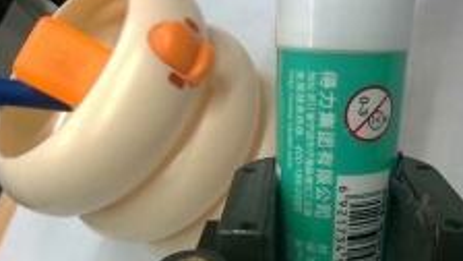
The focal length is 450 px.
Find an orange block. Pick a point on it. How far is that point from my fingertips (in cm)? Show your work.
Where the fingertips would meet: at (327, 210), depth: about 11.4 cm
Orange block: at (58, 63), depth: about 16.7 cm
Forward = object depth - fingertip depth = 16.7 - 11.4 = 5.3 cm
Right of the fingertips: about -9.5 cm
Down from the fingertips: about -5.1 cm
Total distance = sqrt(forward^2 + right^2 + down^2) = sqrt(5.3^2 + (-9.5)^2 + (-5.1)^2) = 12.0 cm
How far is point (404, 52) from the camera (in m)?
0.085
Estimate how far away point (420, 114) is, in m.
0.187
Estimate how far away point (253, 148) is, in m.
0.181
